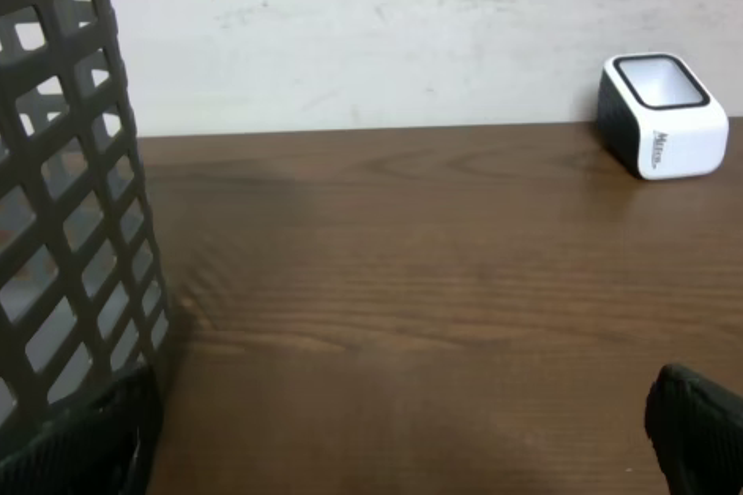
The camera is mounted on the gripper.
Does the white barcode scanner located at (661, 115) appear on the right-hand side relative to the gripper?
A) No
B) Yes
B
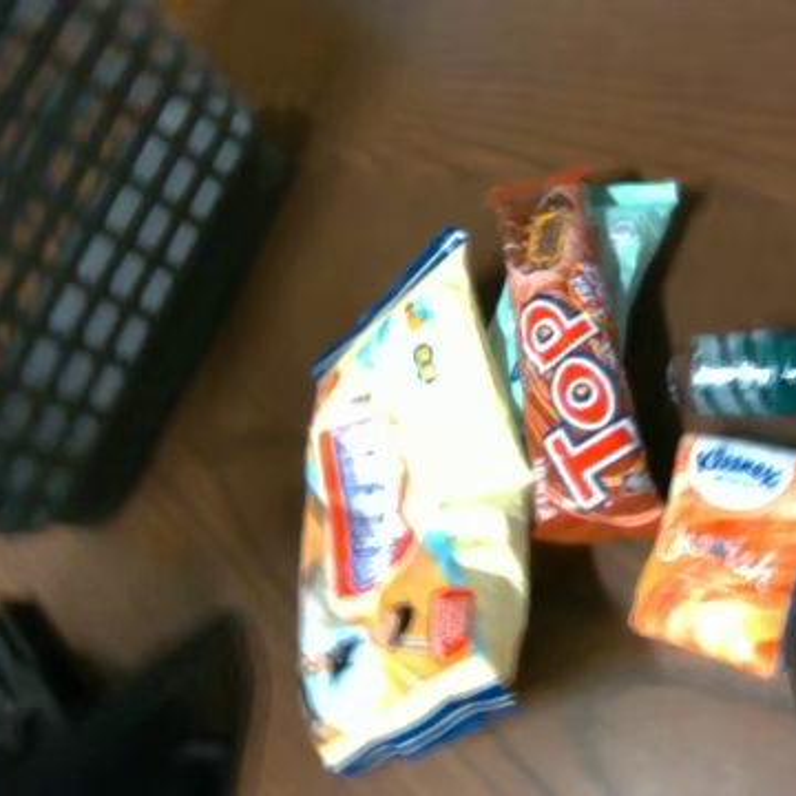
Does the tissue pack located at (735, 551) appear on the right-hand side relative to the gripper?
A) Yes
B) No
A
